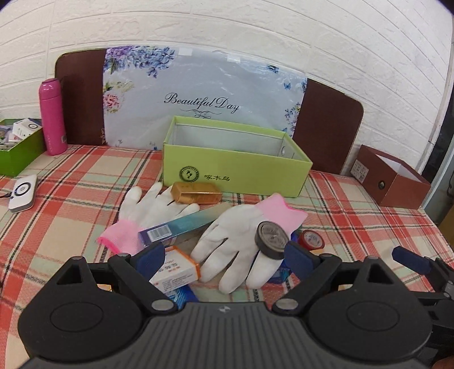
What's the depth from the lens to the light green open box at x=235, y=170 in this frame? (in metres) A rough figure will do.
Looks like 0.38 m.
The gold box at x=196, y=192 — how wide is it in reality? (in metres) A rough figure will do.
I'd say 0.03 m.
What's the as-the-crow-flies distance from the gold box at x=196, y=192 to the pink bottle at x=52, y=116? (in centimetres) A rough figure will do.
It comes to 41 cm.
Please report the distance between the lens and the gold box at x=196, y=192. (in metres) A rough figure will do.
About 0.34 m.
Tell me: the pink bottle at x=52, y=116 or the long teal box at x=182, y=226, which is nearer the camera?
The long teal box is closest.
